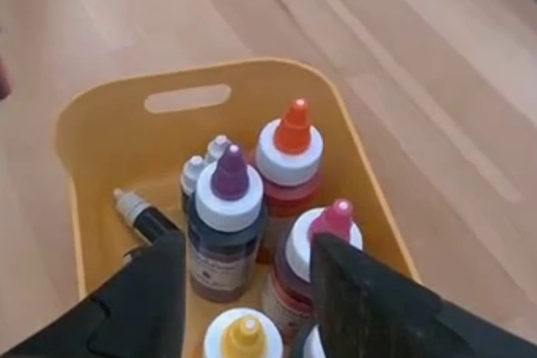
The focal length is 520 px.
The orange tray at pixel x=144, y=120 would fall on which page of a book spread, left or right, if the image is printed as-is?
left
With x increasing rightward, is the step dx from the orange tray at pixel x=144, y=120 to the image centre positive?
yes
